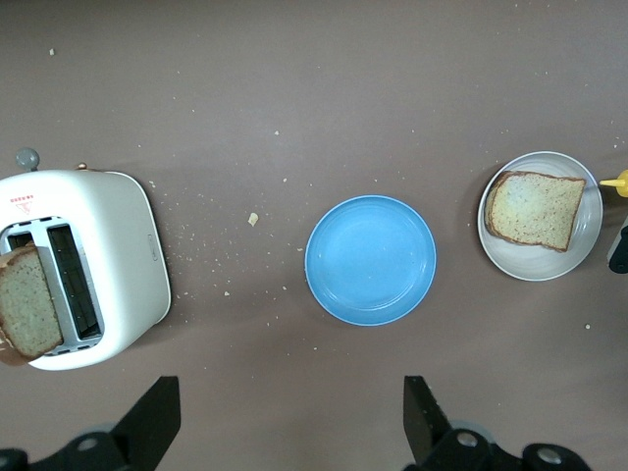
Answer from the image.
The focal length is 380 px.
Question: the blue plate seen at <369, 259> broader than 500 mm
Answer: no

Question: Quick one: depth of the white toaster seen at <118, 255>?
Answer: 43.3 cm

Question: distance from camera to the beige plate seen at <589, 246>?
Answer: 59.2 cm

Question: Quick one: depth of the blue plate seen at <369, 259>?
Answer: 59.1 cm

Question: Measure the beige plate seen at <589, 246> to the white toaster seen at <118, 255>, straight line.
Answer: 67.4 cm

